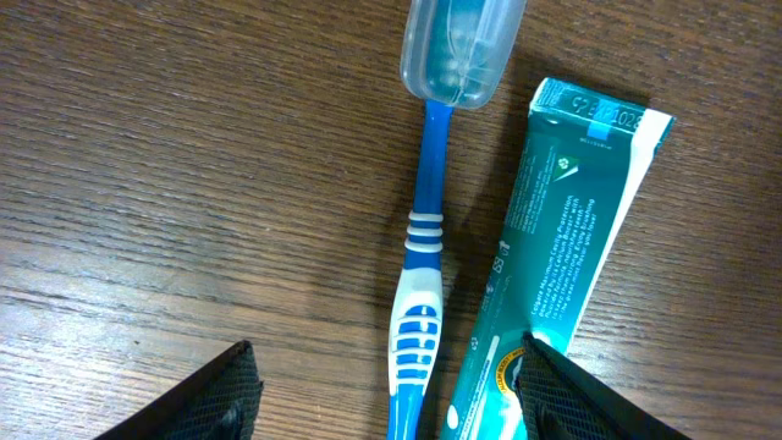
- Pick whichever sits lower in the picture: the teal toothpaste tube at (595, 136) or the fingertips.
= The fingertips.
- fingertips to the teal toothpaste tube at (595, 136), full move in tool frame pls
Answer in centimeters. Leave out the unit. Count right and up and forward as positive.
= 5, 5, 2
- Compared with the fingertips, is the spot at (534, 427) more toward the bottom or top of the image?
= Bottom.
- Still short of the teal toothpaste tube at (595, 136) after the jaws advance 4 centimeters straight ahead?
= No.
